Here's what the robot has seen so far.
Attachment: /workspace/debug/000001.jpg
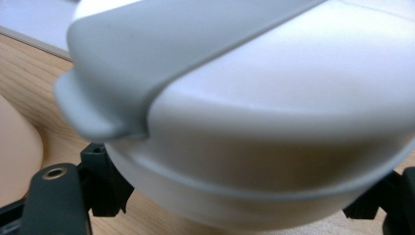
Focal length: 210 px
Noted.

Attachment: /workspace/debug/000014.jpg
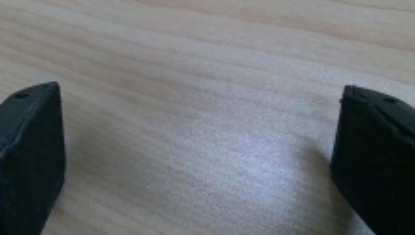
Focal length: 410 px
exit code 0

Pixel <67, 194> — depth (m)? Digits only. 0.10
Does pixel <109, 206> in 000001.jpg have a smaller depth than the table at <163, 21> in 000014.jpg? Yep
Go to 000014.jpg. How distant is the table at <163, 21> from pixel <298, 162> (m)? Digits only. 0.06
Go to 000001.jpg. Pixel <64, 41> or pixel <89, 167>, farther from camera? pixel <64, 41>
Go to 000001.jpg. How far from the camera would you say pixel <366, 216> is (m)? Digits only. 0.07
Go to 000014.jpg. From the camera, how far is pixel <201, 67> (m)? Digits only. 0.12
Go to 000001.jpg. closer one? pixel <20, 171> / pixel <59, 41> pixel <20, 171>
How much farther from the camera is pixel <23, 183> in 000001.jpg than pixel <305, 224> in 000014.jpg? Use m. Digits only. 0.02
